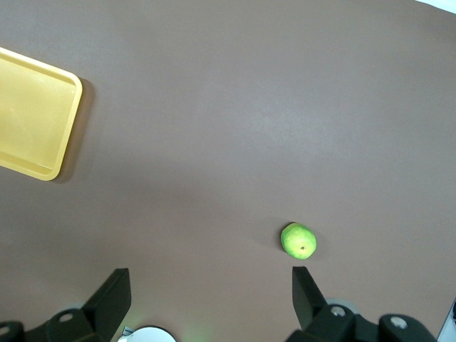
the round bright green apple at <298, 239> to the tray at <40, 94> dist (meters):
0.70
the round bright green apple_width (meters):
0.08
